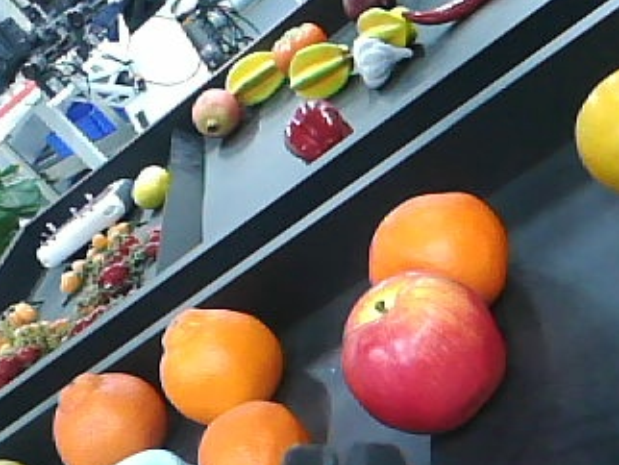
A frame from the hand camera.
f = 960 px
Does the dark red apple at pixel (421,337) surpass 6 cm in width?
Yes

